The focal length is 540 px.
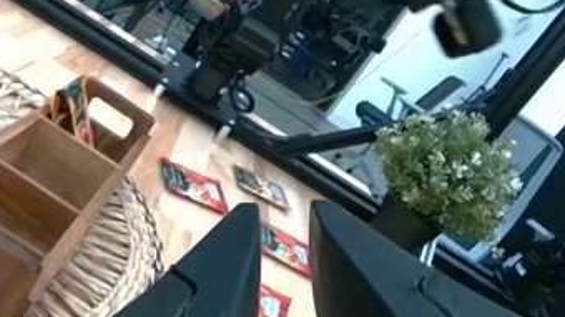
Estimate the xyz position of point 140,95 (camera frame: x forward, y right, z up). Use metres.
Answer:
(0.691, -0.187, 0.083)

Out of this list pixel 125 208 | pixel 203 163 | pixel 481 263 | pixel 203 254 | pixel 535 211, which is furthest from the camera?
pixel 535 211

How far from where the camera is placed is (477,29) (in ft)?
1.35

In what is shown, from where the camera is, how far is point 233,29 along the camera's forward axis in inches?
27.55

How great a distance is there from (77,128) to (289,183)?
41.8 centimetres

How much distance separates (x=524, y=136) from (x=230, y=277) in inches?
106.73

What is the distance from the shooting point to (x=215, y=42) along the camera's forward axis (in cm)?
72.5

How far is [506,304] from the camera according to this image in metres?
0.90

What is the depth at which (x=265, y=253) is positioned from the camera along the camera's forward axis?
538mm

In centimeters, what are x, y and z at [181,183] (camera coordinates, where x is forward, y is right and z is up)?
(55.1, -10.4, -2.5)

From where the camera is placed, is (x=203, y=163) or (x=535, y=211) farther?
(x=535, y=211)

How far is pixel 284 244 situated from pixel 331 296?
0.49 metres

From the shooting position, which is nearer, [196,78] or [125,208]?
[125,208]

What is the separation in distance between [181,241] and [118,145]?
99mm

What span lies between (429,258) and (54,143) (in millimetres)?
562

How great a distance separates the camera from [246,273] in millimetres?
75

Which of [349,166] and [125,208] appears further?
[349,166]

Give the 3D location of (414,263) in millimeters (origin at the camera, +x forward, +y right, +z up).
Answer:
(79, 19, -15)

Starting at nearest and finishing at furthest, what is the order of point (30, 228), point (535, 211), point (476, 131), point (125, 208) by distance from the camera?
point (30, 228) → point (125, 208) → point (476, 131) → point (535, 211)

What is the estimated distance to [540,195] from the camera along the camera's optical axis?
291.2 centimetres

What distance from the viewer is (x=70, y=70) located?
0.61m

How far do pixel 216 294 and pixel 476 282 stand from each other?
0.89 meters

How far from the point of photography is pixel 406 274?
0.07 meters
